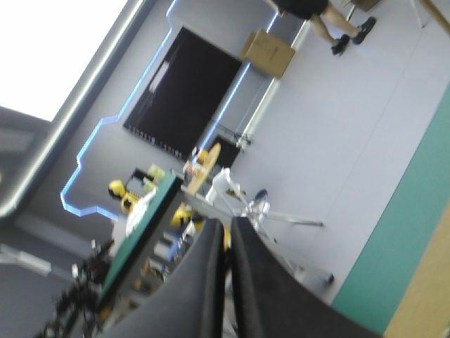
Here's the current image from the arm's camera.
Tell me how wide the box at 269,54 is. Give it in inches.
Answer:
31.9
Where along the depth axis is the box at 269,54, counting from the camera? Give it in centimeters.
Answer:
591.1
